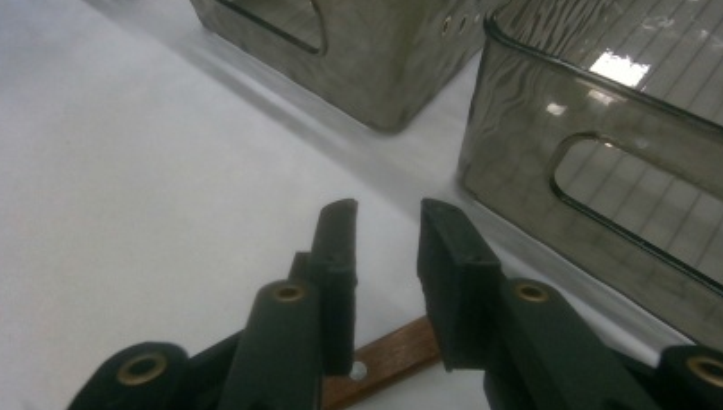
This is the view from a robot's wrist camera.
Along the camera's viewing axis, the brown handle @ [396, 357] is 12.5 cm out.
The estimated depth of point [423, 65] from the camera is 16.0 cm.
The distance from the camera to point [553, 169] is 12.0 cm.
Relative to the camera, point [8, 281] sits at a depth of 15.8 cm.
